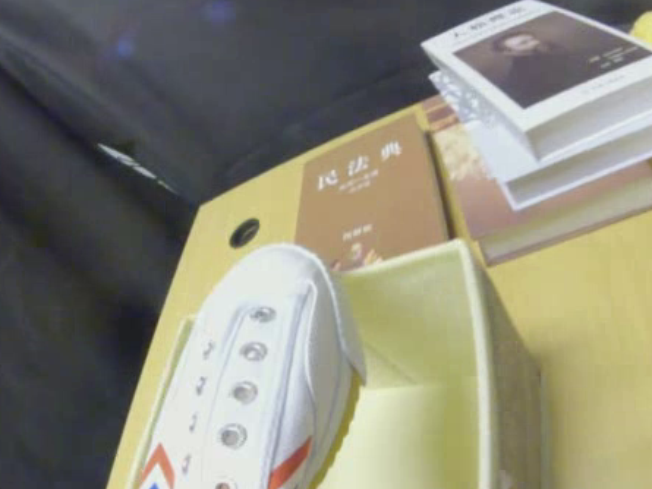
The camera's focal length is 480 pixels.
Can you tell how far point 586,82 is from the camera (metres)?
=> 0.324m.
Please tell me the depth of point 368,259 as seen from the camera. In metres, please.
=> 0.452m.
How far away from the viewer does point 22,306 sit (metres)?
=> 0.689m.
